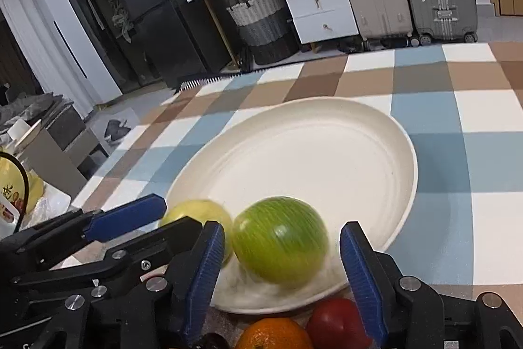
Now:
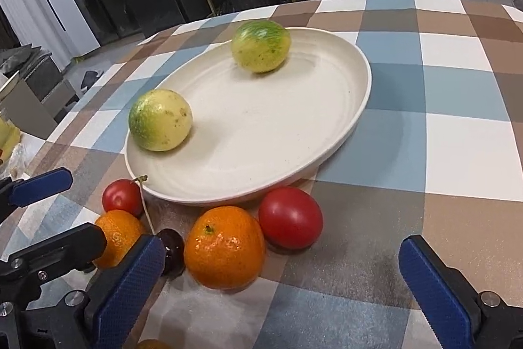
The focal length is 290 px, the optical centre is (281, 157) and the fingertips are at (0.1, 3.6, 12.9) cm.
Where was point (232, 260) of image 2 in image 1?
out of view
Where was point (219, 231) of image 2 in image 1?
out of view
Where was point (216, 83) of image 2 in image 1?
[247, 160]
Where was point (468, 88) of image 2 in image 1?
[510, 155]
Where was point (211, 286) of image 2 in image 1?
out of view
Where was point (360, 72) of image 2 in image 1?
[402, 151]
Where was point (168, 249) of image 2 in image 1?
out of view
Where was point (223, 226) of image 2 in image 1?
[274, 343]
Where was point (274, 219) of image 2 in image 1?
[325, 332]
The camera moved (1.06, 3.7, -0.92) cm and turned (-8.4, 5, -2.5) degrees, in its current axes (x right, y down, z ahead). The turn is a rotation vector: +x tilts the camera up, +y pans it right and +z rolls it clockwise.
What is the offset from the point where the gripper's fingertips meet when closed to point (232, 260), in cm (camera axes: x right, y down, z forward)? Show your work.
Match in image 1: out of view, so can't triangulate
Depth by eye ≈ 13.0 cm
Right of the camera ≈ -2.3 cm
Down from the camera ≈ 4.9 cm
From the fingertips = (right, down, depth) - fingertips = (-2.3, 4.9, 13.0) - (0.1, 3.6, 12.9) = (-2.4, 1.3, 0.1) cm
Is that point where the fingertips would close? maybe
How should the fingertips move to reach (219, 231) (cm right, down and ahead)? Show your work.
Match in image 1: out of view, so can't triangulate
Depth by eye ≈ 13.6 cm
Right of the camera ≈ -3.0 cm
Down from the camera ≈ 3.6 cm
From the fingertips = (right, down, depth) - fingertips = (-3.0, 3.6, 13.6) - (0.1, 3.6, 12.9) = (-3.1, 0.0, 0.7) cm
Is that point where the fingertips would close? maybe
